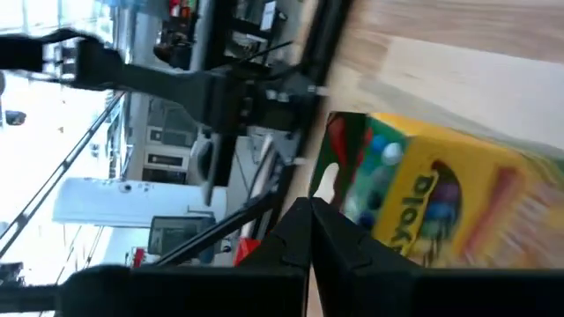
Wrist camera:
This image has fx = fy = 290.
**Question:** What's the distance from my viewpoint to the spot at (538, 298)? Report lengths in centimetres. Tell me briefly.
**Answer:** Somewhere near 3.5 centimetres.

**Question:** From the camera's viewpoint, is the spot at (539, 239) closer in than the spot at (92, 148)? (yes/no)
**Answer:** Yes.

**Question:** How far away from the viewer does the spot at (337, 60) sit? Report lengths in centimetres. Tell me briefly.
**Answer:** 37.9 centimetres or so.

**Question:** Which is further off, the spot at (548, 107) or the spot at (156, 232)? Answer in a sentence.
**Answer:** The spot at (156, 232) is the more distant one.

**Question:** need distance the spot at (156, 232) to the spot at (92, 148)
Report lengths in centimetres. Tell me briefly.
**Answer:** ~168.7 centimetres

**Question:** Let me know the depth of the spot at (218, 16). Report lengths in centimetres. Tell me briefly.
**Answer:** 71.4 centimetres from the camera.

**Question:** I want to know how far the spot at (538, 298) is from the spot at (337, 60). Report lengths in centimetres. Tell me briefly.
**Answer:** Just about 37.6 centimetres.

